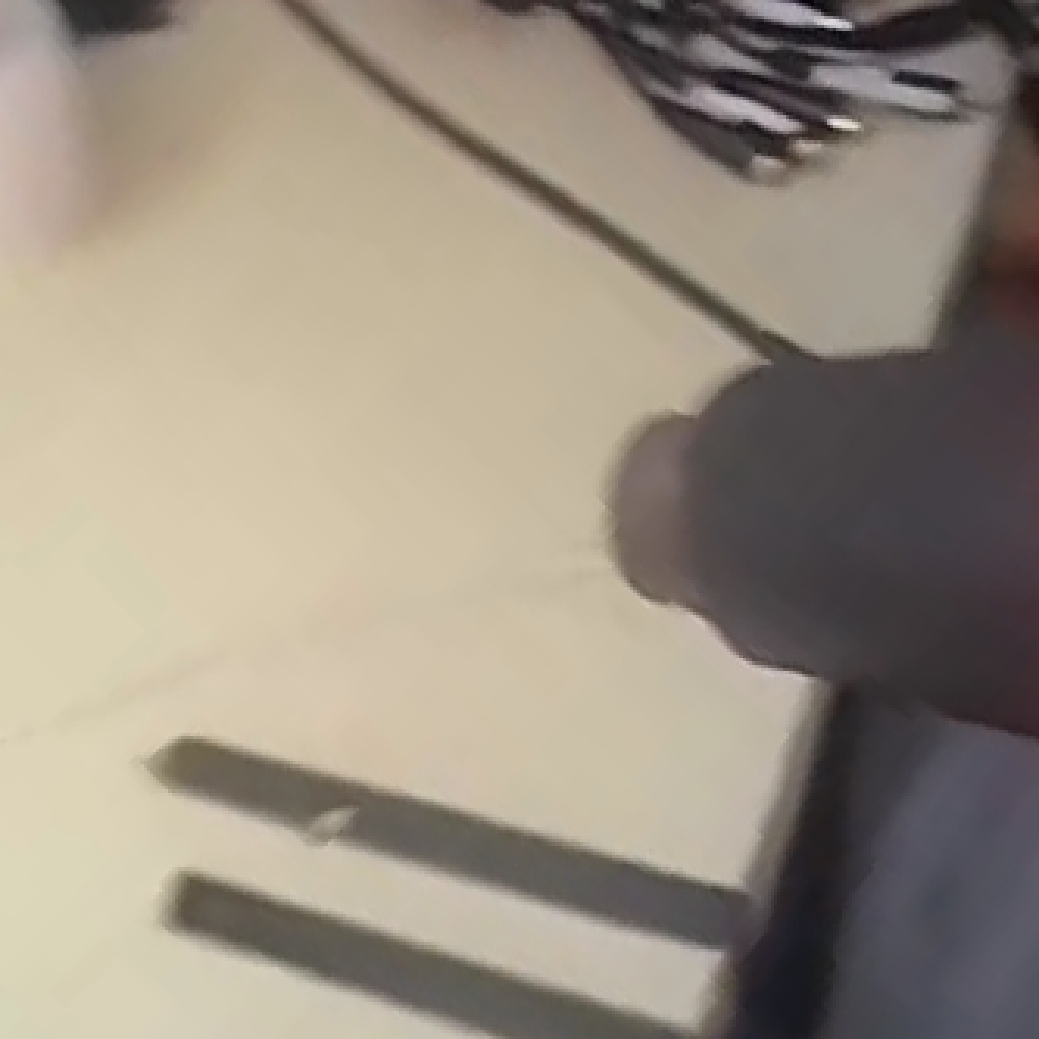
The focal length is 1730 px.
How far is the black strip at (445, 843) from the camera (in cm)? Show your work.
Opposite edges: (149, 756), (740, 922)
Real size ~ 14.0 cm
Size in the image = sqrt((740 - 149)**2 + (922 - 756)**2) = 614 px
Depth = focal length * real size / size in the image = 1730 * 14.0 / 614 = 39.4 cm
